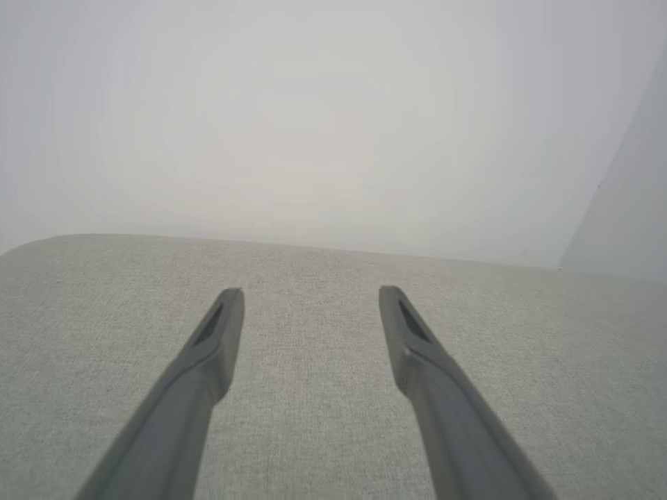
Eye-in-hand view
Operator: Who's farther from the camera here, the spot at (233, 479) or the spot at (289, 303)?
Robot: My answer is the spot at (289, 303).
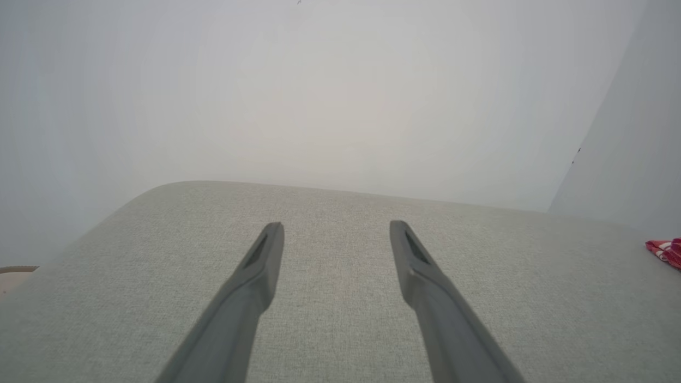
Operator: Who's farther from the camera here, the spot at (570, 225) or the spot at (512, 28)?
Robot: My answer is the spot at (512, 28).
